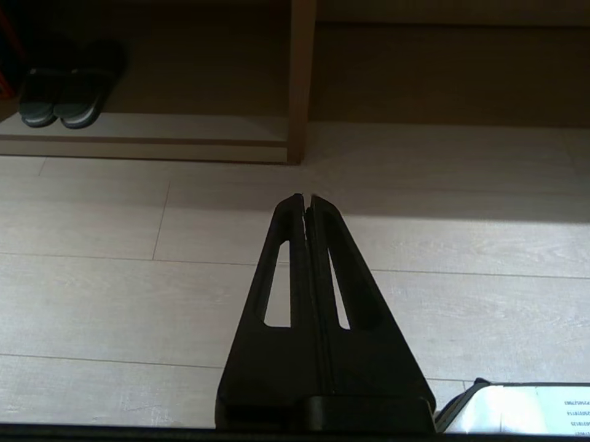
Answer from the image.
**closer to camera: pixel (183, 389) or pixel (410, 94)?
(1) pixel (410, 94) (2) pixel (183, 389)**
(2)

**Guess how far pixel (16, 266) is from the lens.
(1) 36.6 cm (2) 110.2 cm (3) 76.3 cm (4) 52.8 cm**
(3)

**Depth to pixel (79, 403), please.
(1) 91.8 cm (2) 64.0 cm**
(2)

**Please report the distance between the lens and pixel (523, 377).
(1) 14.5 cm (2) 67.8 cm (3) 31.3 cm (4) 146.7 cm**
(2)

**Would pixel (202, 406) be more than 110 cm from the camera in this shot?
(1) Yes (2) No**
(2)

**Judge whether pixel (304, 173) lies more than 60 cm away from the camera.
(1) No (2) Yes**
(2)

